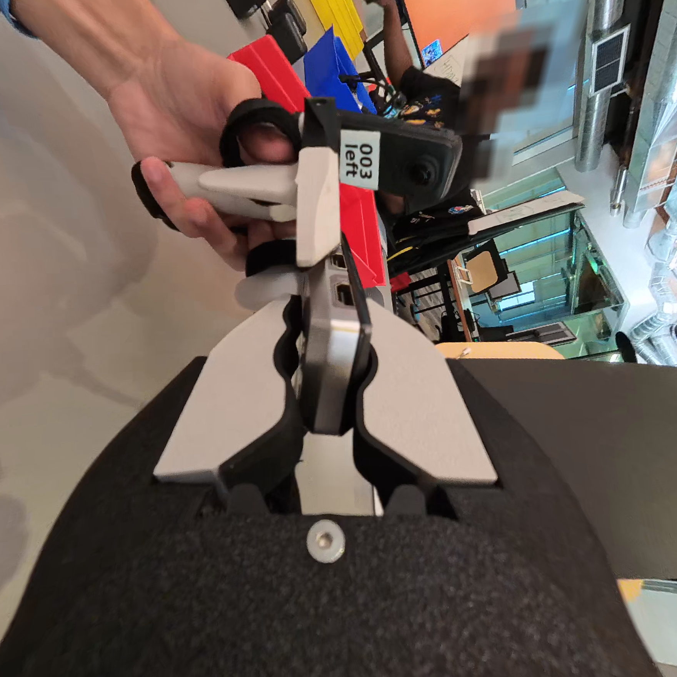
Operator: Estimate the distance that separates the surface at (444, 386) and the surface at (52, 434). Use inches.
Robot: 9.1 in
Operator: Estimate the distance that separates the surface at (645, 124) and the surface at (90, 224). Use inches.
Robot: 205.9 in
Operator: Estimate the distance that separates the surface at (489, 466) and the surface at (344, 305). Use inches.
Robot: 2.2 in
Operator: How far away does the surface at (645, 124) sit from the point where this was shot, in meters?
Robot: 3.378 m
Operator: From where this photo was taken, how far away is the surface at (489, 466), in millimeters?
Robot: 67 mm
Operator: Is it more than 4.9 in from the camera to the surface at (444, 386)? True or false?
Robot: False
